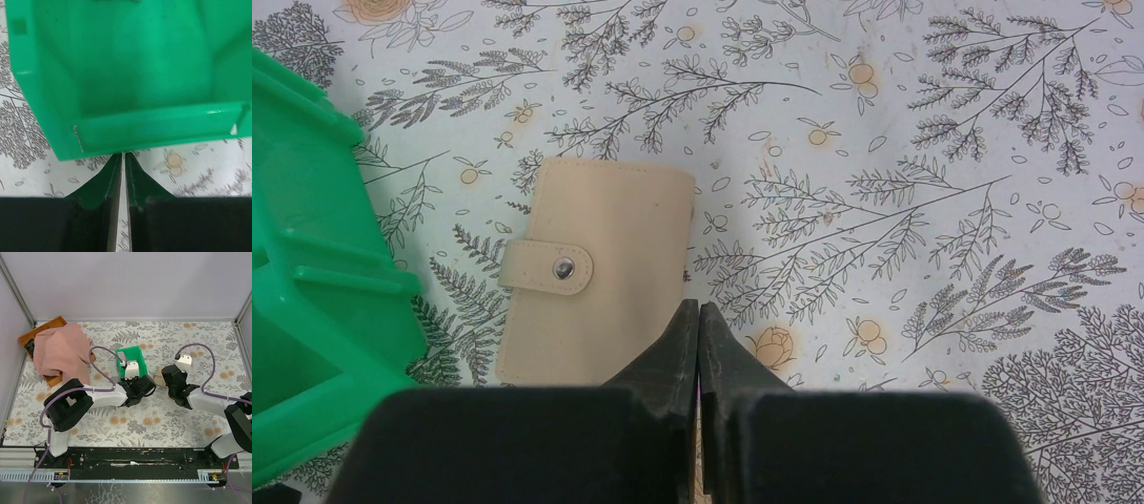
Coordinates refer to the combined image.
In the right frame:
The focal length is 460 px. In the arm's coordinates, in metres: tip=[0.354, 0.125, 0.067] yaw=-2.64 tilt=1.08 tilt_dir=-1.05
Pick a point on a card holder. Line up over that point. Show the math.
Card holder: at (590, 273)
Where the gripper would land: (708, 325)
Gap right in the picture ≈ -0.049 m
Gap up in the picture ≈ 0.020 m
Picture right, in the arm's axes = (cos(yaw), sin(yaw)) = (cos(-2.64), sin(-2.64)) = (-0.877, -0.481)
Picture up, in the arm's axes = (-sin(yaw), cos(yaw)) = (0.481, -0.877)
Move = gap right × picture right + gap up × picture up = -0.049 × (-0.877, -0.481) + 0.020 × (0.481, -0.877) = (0.053, 0.006) m
Goal = tip + move = (0.354, 0.125) + (0.053, 0.006) = (0.407, 0.131) m
Distance to move = √(0.053² + 0.006²) = 0.053 m
Lined up before the move (within 0.02 m)? 0.053 ≥ 0.02, so no
